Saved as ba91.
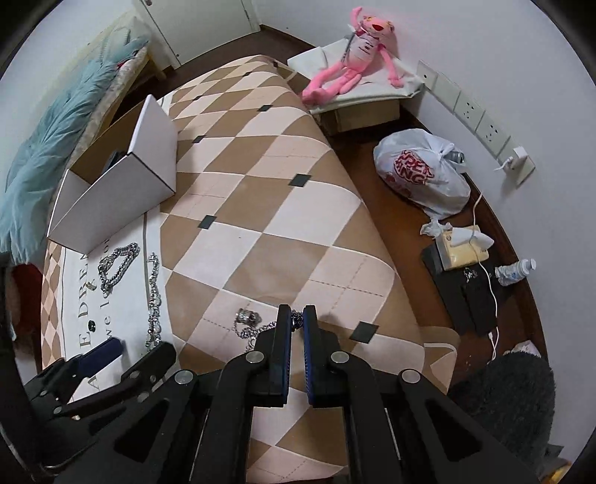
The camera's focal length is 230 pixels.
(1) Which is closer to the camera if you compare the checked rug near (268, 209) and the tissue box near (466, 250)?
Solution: checked rug
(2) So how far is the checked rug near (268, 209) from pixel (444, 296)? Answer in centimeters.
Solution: 53.7
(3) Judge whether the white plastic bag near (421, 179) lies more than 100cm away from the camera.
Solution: no
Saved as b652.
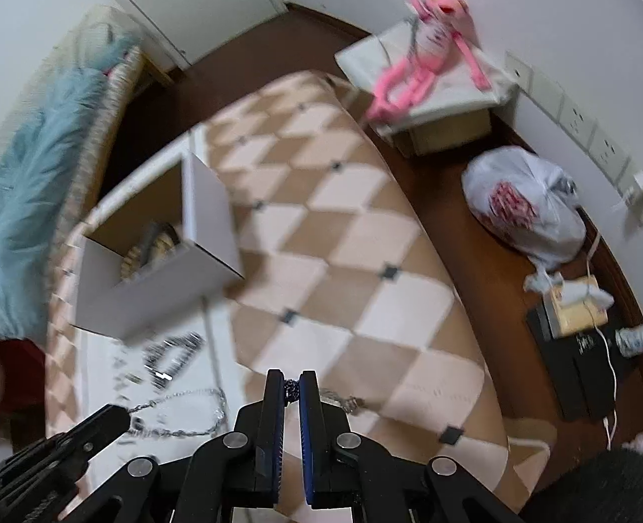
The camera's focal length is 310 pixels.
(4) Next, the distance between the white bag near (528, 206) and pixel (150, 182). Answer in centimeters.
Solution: 58.3
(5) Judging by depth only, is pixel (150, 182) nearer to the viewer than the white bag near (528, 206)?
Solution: yes
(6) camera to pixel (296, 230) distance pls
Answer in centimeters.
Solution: 26.9
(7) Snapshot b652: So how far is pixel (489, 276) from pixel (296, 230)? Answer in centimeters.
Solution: 52.0
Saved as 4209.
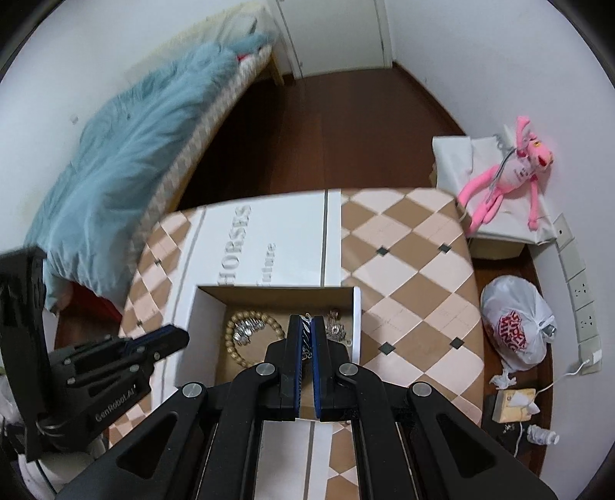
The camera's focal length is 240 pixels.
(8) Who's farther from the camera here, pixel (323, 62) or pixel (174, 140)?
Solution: pixel (323, 62)
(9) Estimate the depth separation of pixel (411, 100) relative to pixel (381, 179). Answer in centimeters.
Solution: 27.3
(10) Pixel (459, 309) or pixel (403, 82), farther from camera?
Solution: pixel (403, 82)
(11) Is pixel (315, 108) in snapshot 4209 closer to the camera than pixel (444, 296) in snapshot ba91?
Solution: no
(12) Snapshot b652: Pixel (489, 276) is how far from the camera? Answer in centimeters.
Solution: 60.8
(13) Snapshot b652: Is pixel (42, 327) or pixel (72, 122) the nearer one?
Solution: pixel (42, 327)
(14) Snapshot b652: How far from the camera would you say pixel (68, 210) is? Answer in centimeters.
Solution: 58.1
